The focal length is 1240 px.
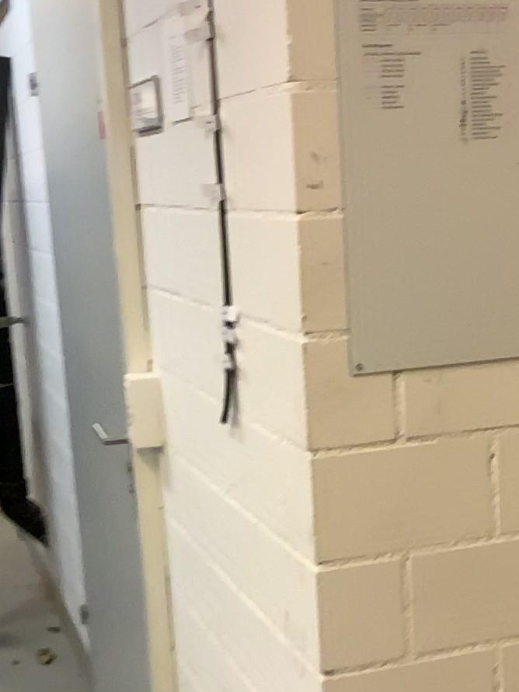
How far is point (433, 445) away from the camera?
1.58 metres

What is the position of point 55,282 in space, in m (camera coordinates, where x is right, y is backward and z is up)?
(-0.52, -3.23, 0.16)

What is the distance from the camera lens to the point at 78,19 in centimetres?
273

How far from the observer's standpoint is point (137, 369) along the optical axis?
2.33 meters

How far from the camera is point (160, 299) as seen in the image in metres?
2.17

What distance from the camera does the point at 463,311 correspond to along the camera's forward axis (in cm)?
157

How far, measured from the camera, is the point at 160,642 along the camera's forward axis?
8.06 feet

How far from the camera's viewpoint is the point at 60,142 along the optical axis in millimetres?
2978

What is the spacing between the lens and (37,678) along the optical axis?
156 inches

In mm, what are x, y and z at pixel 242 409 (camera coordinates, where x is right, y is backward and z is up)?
(-25, -1750, -91)

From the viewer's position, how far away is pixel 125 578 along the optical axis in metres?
2.60

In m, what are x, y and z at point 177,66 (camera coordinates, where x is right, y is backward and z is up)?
(-0.12, -1.95, 0.43)
